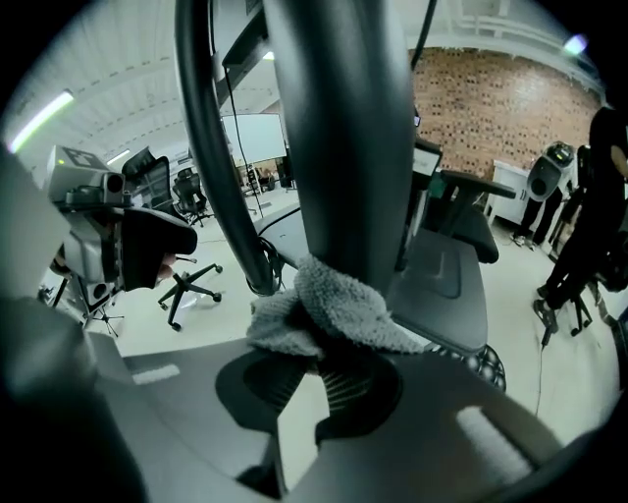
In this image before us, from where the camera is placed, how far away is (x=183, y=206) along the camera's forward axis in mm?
2293

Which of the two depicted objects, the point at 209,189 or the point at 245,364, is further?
the point at 209,189

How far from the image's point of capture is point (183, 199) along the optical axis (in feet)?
7.200

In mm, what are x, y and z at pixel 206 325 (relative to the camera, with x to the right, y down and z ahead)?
(-735, 489, 818)

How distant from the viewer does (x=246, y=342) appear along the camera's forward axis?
6.9cm

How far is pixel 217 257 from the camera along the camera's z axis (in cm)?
149.7

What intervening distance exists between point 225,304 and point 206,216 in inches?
109.19

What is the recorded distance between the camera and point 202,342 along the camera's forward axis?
0.721 m

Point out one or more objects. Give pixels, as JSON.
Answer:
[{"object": "grey fluffy cloth", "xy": [334, 308]}, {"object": "post", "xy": [344, 127]}]

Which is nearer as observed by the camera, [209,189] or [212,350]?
[212,350]

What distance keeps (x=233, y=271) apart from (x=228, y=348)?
54.74 inches

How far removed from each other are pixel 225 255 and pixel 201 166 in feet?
5.216

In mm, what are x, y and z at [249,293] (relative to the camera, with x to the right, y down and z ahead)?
(-476, 290, 1015)

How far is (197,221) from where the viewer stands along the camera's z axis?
2766mm

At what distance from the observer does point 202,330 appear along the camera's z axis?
78.8 cm

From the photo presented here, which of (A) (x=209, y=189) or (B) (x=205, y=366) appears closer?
(B) (x=205, y=366)

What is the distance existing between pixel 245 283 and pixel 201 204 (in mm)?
2521

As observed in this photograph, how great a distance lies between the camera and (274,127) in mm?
2352
